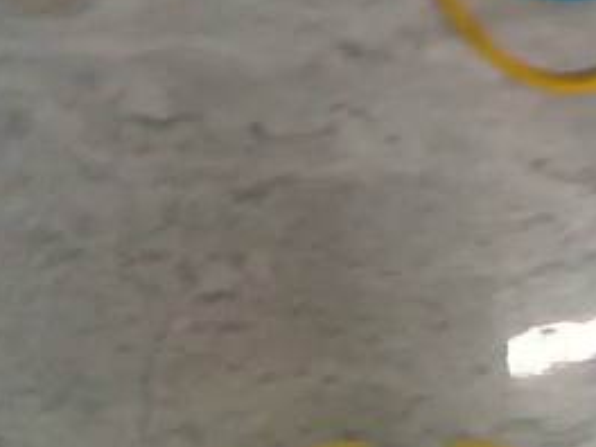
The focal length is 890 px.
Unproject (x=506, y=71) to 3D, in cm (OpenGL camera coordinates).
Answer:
(2.4, 1.7, -9.9)

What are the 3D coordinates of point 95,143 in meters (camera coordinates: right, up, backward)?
(-0.022, 0.009, -0.100)

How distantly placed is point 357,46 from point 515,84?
0.02 m

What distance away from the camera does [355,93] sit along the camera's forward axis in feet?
0.33

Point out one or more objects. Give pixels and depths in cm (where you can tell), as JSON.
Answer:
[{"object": "pale marbled table", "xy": [1, 179], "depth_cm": 10.0}, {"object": "yellow cable", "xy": [565, 80]}]

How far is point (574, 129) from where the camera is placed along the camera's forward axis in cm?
10.1

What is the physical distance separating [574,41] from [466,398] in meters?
0.04

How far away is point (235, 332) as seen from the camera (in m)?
0.10

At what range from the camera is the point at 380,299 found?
0.10 metres

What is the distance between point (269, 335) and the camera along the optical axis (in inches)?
4.15

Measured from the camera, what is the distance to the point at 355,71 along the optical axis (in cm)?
9.9

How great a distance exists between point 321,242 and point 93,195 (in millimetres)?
26

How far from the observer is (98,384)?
0.11m

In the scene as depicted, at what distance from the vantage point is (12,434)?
0.351 ft

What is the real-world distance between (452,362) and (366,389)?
1.1 centimetres
